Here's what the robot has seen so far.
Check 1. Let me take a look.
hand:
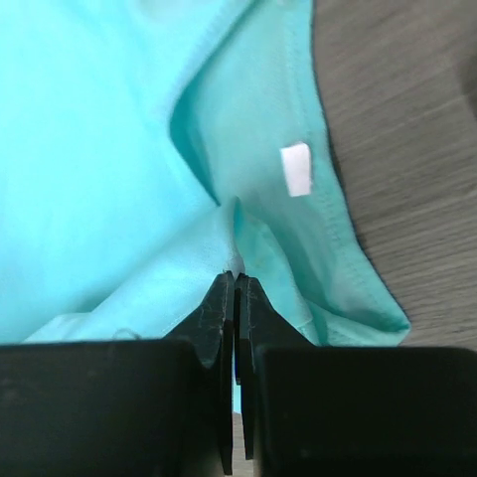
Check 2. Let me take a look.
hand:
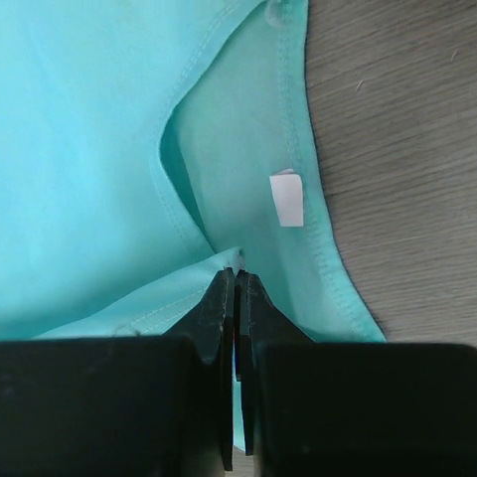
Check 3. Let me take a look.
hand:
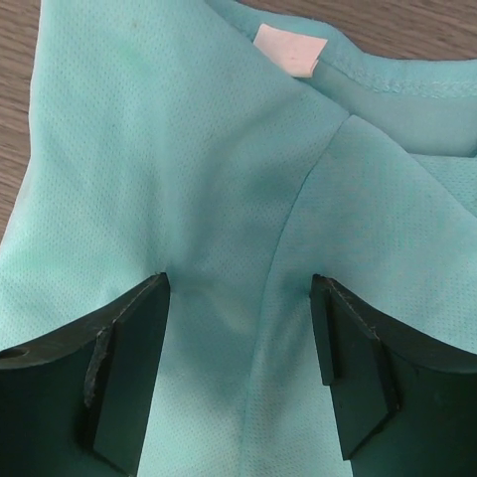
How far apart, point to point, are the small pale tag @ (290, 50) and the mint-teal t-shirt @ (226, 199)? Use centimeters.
Straight-line distance, the small pale tag @ (290, 50) to the mint-teal t-shirt @ (226, 199): 5.8 centimeters.
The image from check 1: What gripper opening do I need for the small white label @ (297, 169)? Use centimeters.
From the image, the width of the small white label @ (297, 169) is estimated at 1.4 centimeters.
